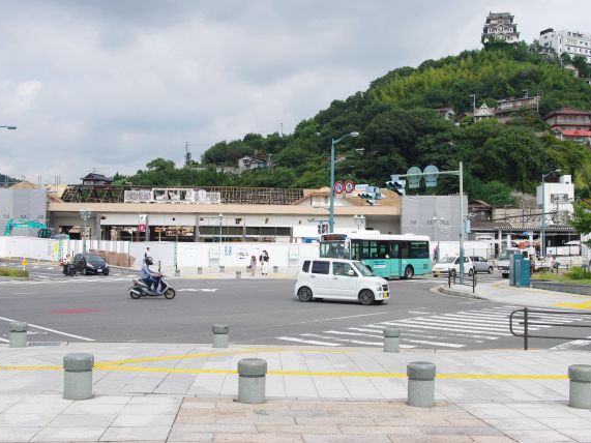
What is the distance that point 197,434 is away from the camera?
7.49 meters

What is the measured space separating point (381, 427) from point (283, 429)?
4.05 ft

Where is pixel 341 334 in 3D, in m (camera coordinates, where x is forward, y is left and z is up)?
(17.38, -1.24, -3.09)

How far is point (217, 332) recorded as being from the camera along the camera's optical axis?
45.2 ft

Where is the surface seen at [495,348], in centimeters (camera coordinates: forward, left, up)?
(1545, -485, -308)

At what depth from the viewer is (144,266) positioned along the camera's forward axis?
88.7ft

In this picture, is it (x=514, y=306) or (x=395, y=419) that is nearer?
(x=395, y=419)

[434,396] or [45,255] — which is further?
[45,255]

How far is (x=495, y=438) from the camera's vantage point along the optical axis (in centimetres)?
759

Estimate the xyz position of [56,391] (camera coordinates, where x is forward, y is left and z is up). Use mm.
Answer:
(9536, 3570, -2543)

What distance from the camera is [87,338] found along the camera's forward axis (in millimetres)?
15905

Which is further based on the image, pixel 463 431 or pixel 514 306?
pixel 514 306

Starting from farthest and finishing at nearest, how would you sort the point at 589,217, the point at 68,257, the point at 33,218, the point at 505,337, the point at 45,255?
the point at 33,218 > the point at 45,255 > the point at 68,257 > the point at 589,217 > the point at 505,337

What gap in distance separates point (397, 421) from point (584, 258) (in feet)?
156

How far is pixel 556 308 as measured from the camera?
24926 mm

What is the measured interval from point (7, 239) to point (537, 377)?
63.7 meters

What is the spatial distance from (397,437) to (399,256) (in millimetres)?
36375

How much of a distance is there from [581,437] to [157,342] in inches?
409

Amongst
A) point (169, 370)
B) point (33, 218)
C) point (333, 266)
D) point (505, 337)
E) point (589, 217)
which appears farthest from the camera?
point (33, 218)

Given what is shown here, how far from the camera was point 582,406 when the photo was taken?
9164 millimetres

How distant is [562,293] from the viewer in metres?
31.7

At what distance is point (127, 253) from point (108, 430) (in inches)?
1959

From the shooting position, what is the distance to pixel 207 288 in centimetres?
3343
